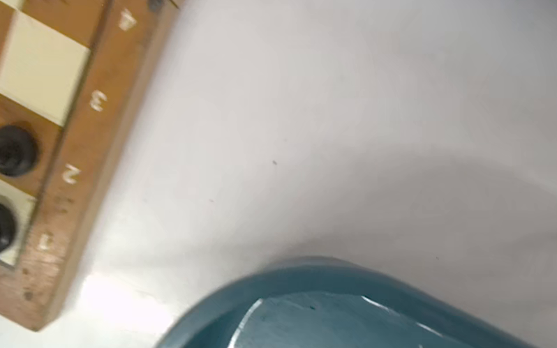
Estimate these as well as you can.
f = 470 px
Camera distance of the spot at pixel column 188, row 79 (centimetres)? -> 17.2 centimetres
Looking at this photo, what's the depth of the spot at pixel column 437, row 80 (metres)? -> 0.168 metres
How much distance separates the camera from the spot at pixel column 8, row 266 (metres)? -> 0.163 metres
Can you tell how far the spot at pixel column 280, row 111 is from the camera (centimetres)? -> 17.1 centimetres
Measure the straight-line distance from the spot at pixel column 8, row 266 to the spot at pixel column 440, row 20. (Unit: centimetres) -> 17.0 centimetres
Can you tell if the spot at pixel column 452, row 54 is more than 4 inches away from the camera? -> Yes
